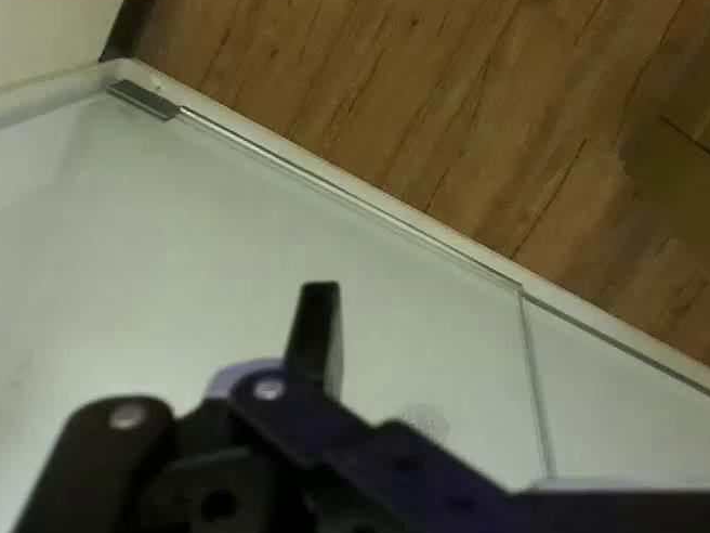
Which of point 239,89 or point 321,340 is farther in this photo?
point 239,89

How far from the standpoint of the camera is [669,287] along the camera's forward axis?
138.2 centimetres

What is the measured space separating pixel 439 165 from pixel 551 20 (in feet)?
0.990

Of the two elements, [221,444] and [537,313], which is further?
[537,313]

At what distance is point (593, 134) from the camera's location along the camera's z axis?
1299 millimetres

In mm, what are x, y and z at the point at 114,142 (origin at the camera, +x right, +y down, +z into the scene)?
(-338, -176, 1145)

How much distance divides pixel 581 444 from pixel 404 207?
541 millimetres

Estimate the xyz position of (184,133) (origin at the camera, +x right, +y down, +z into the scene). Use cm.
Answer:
(-27.4, -21.5, 130.2)

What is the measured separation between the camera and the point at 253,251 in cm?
105.1

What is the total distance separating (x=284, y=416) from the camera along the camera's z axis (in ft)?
0.369

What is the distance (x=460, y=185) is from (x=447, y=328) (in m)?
0.337

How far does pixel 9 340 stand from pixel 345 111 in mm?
794

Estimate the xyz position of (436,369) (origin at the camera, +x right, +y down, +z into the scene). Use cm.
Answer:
(10.5, 13.1, 100.9)

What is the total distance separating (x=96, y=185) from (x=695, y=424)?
970 mm

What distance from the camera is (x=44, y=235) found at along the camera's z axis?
2.802ft

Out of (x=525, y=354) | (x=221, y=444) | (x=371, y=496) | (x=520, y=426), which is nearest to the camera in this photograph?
(x=371, y=496)

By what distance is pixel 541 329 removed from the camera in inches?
50.48

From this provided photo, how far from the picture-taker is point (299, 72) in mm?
1346

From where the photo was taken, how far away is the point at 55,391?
0.662 meters

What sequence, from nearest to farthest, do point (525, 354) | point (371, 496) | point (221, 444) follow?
point (371, 496), point (221, 444), point (525, 354)

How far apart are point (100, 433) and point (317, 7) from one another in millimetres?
1275

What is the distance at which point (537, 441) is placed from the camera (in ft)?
3.188

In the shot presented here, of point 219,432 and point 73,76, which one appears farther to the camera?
point 73,76
